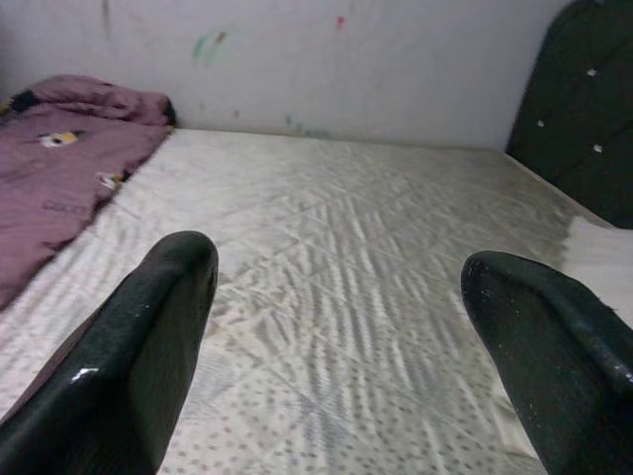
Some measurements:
Between the spot at (513,270) and the spot at (531,185), what's the distance? Use inches.
52.1
For this image, determine the depth of the spot at (144,176). Use inches.
40.2
Looking at this photo, is the spot at (531,185) or the spot at (414,337) farther from where the picture was taken?
spot at (531,185)
Determine whether the spot at (383,228) is positioned at a distance of less than 60 in from the camera. Return a boolean.
True
camera to the spot at (471,234) distance pls
Use inches.
36.9
Depth to the spot at (557,204), please. Use inches.
45.1
How far would I have to move to get from the spot at (144,176) to the spot at (557,204) in a straight line? Use inches.
44.5
what depth is the spot at (513,270) at
Use inches.
3.2
